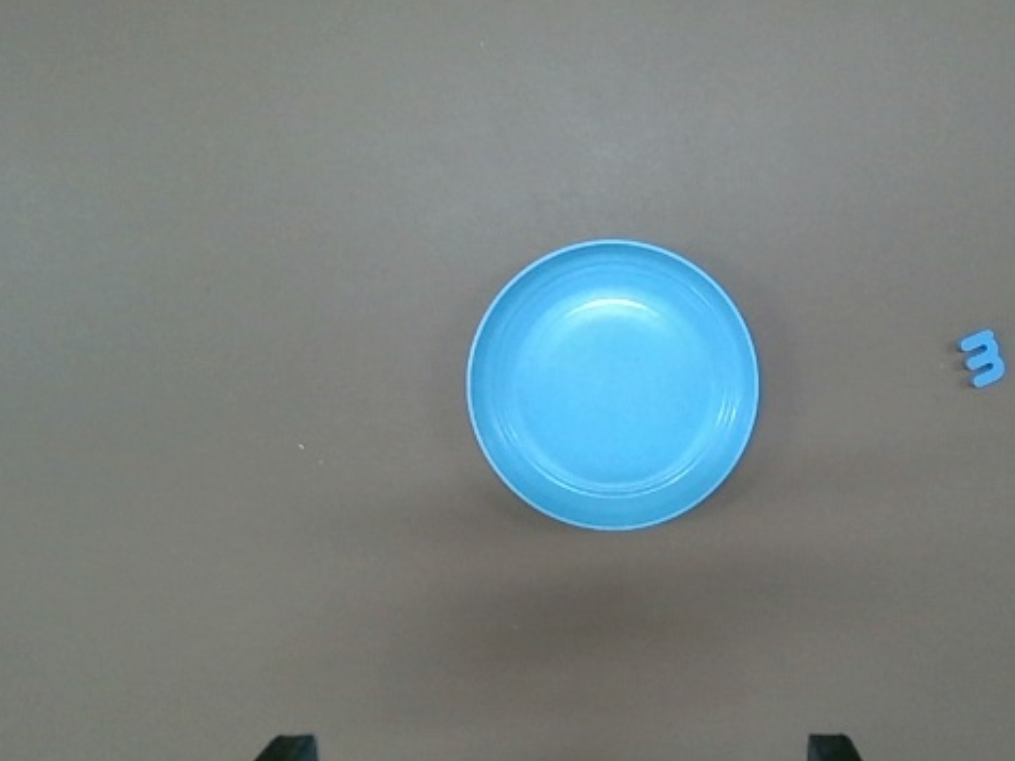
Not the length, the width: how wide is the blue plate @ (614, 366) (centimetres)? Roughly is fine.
20 cm

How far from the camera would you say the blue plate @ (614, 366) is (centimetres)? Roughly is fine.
58 cm

